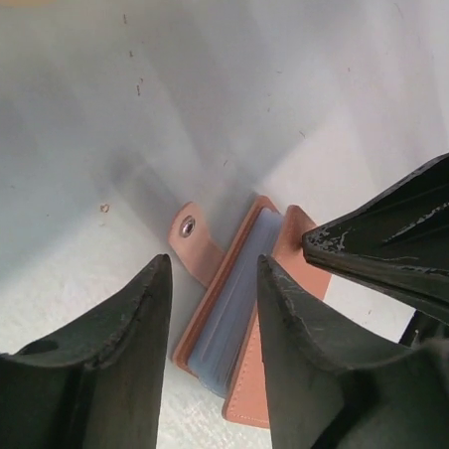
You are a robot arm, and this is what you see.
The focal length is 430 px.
How far away does the card holder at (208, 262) sit from the point where this was shot?
=> The card holder sits 8.6 in from the camera.
Would the tool's pointing direction hit within 1.6 in of the card holder? Return a boolean.
=> False
